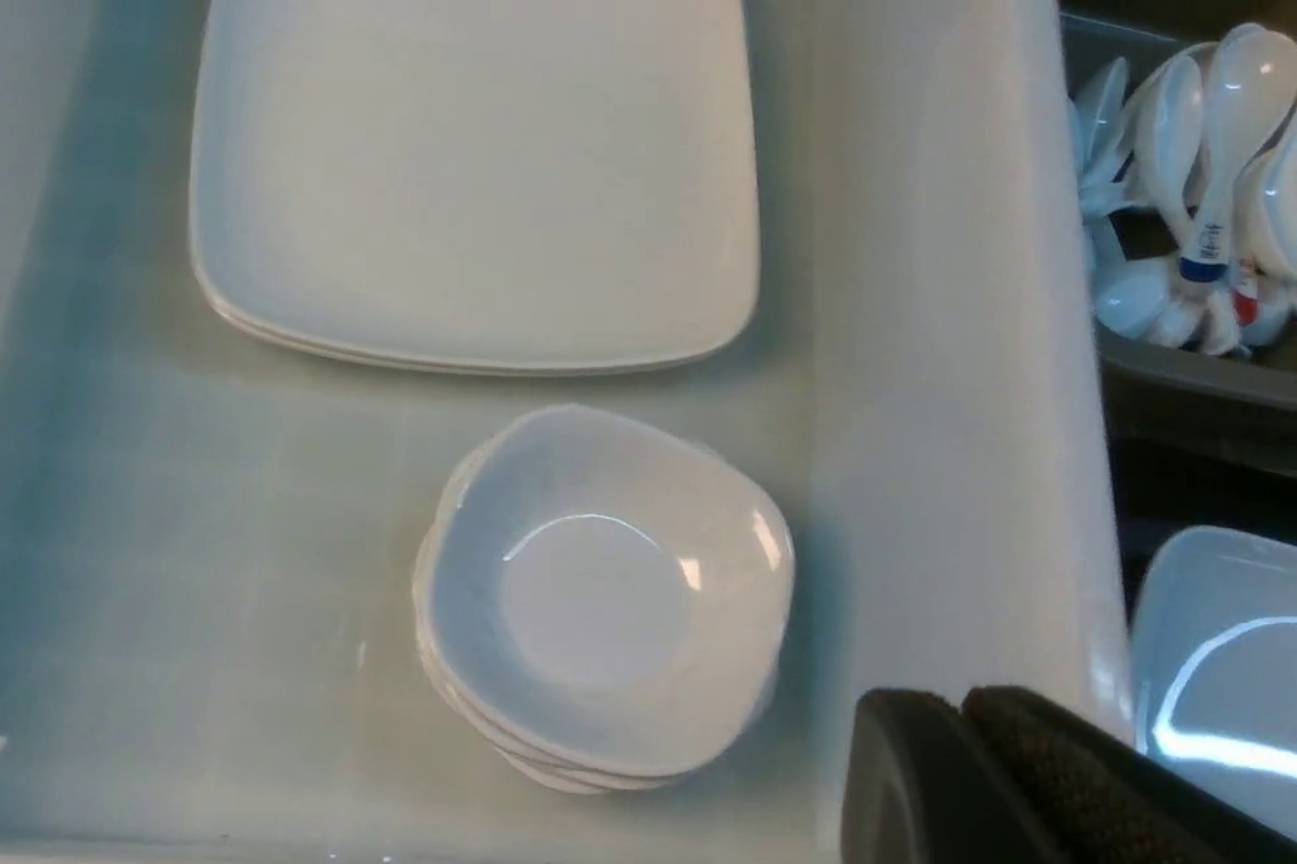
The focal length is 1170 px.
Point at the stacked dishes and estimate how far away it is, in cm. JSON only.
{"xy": [601, 589], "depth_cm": 42.7}
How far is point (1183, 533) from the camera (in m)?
0.495
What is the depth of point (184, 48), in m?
0.527
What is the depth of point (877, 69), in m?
0.495
